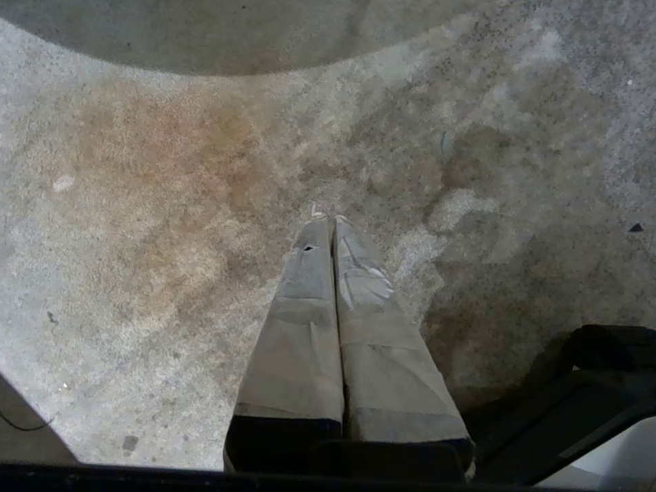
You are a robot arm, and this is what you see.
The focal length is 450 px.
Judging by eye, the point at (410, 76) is 510mm from the camera.
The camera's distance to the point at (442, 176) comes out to 523mm.
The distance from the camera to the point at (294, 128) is 509mm.
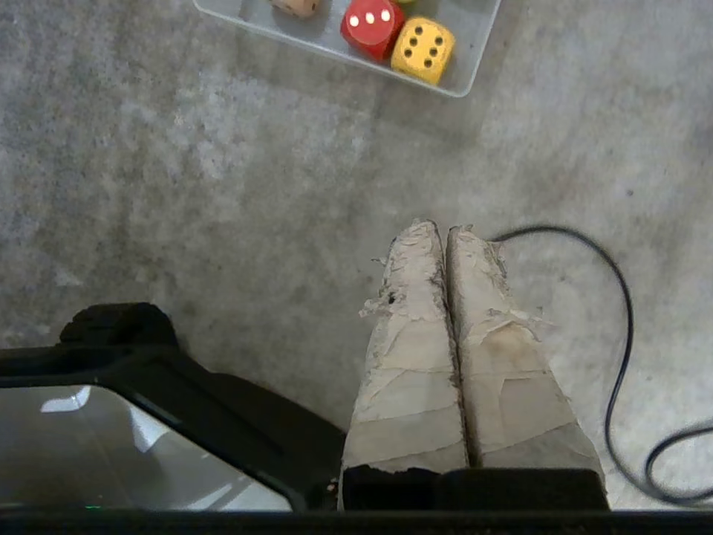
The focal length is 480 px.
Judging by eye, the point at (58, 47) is 534mm from the camera.
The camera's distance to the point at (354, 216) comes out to 524mm.
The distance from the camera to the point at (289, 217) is 534mm.
